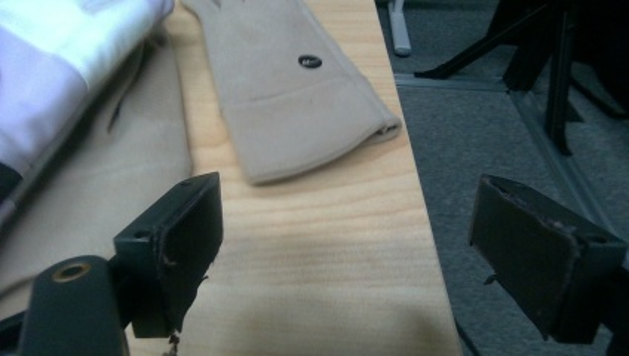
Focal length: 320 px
closest between the spot at x=379, y=36 and the spot at x=423, y=252	the spot at x=423, y=252
the tan glove at x=297, y=95 z-depth	207 mm
straight-line distance the spot at x=195, y=110 to the spot at x=537, y=129	1234 mm
